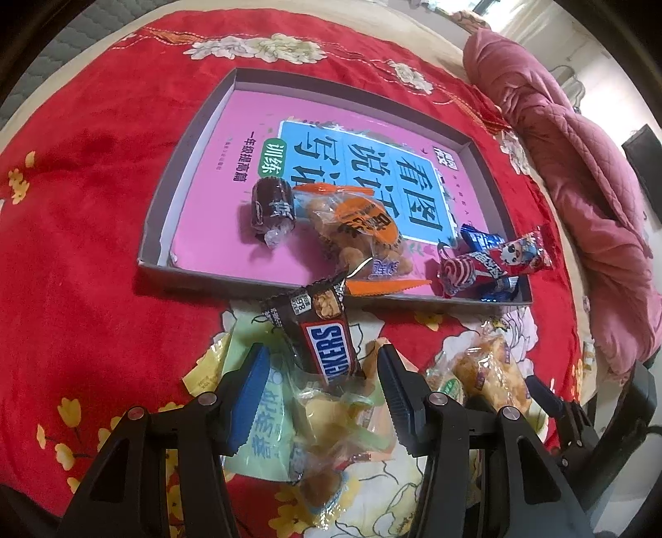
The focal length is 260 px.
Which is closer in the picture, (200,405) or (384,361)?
(200,405)

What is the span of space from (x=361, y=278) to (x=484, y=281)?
109 mm

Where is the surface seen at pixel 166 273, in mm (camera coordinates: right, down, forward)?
(-76, -5, 105)

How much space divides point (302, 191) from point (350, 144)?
0.102 m

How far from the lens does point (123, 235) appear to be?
123 mm

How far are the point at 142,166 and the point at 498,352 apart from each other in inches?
11.97

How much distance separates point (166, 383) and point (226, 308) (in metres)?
0.054

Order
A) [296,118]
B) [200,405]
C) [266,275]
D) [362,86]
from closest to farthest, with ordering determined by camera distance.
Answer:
[200,405]
[266,275]
[296,118]
[362,86]

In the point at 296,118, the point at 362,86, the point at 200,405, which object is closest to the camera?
the point at 200,405

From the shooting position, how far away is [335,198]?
0.151 meters

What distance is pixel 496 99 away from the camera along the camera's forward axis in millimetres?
458

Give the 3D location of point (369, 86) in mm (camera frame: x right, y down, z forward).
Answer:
(58, -261, 261)

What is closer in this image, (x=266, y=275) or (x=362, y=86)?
(x=266, y=275)

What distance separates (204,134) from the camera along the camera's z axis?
0.517 feet

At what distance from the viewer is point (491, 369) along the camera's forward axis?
0.494 feet

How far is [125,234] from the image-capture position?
0.407 feet

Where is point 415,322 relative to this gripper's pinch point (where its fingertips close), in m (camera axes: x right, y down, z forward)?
(0.063, -0.008, 0.038)

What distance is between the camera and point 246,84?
19.4cm

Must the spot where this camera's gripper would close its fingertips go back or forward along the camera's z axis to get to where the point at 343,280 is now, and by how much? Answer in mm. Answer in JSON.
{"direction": "back", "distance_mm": 20}

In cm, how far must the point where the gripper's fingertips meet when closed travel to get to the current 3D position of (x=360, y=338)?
3.0

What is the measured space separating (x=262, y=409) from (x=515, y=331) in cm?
23.6

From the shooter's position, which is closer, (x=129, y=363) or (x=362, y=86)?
(x=129, y=363)

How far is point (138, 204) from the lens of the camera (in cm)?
13.2

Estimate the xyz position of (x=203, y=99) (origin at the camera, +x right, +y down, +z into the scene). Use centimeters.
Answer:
(-11.8, -17.8, 17.8)

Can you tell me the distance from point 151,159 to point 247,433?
19.2 centimetres

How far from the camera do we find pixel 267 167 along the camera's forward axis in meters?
0.175

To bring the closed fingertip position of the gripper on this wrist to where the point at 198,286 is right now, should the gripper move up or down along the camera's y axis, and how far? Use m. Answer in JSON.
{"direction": "up", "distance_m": 0.033}
